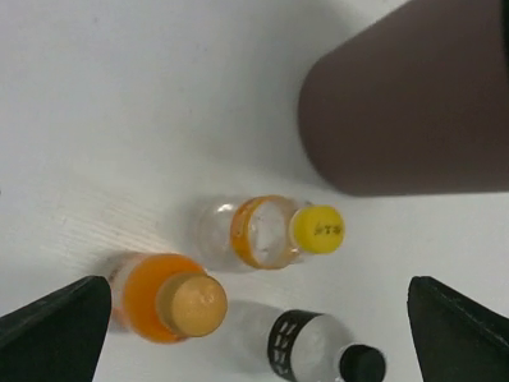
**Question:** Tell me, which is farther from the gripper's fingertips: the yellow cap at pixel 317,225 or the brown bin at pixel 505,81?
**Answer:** the brown bin

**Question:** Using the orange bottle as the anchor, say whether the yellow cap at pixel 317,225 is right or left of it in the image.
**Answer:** right

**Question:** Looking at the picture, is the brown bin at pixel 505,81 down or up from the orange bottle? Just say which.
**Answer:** up

